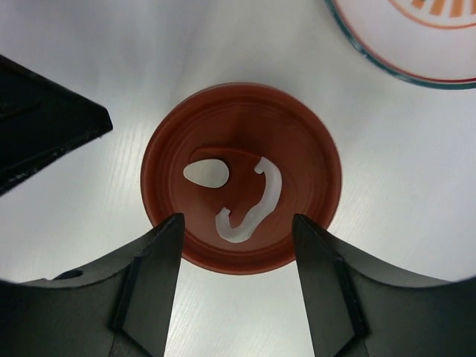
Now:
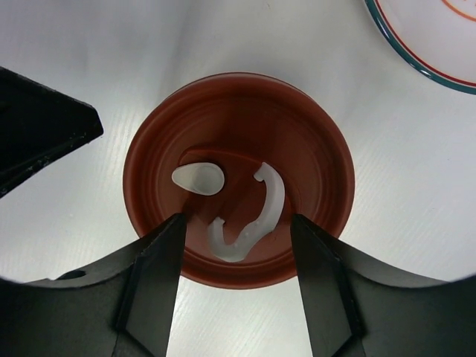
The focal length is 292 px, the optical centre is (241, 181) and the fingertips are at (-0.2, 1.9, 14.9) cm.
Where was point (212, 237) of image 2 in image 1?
[219, 224]
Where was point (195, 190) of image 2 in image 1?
[204, 184]
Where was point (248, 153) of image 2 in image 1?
[249, 150]
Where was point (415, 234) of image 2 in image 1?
[399, 223]
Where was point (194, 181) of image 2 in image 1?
[202, 175]
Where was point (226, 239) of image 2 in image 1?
[232, 223]
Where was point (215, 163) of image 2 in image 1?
[220, 159]
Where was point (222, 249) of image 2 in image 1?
[228, 232]
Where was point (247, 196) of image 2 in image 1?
[249, 186]
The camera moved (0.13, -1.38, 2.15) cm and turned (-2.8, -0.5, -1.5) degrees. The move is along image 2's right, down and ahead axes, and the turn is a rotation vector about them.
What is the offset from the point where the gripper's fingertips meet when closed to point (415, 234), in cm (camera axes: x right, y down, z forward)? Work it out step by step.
In image 1: (399, 223)
Lens distortion: small
Without the rotation = (399, 223) rotated by (2.8, 0.5, 1.5) degrees = (400, 213)
Disparity in y = 213 - 234 = -21 px
Pixels from centre = 213 - 181 = 32 px
Depth = (focal length · move down - pixels from centre · move ahead) / disparity = (292 · (-1.38) - 32 · 2.15) / (-21) = (-402.96 - 68.8) / (-21) = -471.76 / (-21) = 22.5 cm
Right of the camera ≈ 13.6 cm
Down from the camera ≈ 4.1 cm
From the fingertips = (right, down, depth) - fingertips = (13.6, 4.1, 22.5) - (-0.2, 1.9, 14.9) = (13.8, 2.2, 7.6) cm
Between the fingers? no
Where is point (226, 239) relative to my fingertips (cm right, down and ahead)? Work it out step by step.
In image 1: (232, 223)
Lens distortion: small
Without the rotation = (232, 223) rotated by (2.8, 0.5, 1.5) degrees = (234, 208)
Disparity in y = 208 - 239 = -31 px
Pixels from centre = 208 - 181 = 27 px
Depth = (focal length · move down - pixels from centre · move ahead) / disparity = (292 · (-1.38) - 27 · 2.15) / (-31) = (-402.96 - 58.05) / (-31) = -461.01 / (-31) = 14.9 cm
Right of the camera = (x - centre x) · depth / focal length = (226 - 241) · 14.9 / 292 = -0.8 cm
Down from the camera = (y - centre y) · depth / focal length = (239 - 181) · 14.9 / 292 = 3.0 cm
From the fingertips = (right, down, depth) - fingertips = (-0.8, 3.0, 14.9) - (-0.2, 1.9, 14.9) = (-0.6, 1.1, 0.0) cm
Between the fingers? yes
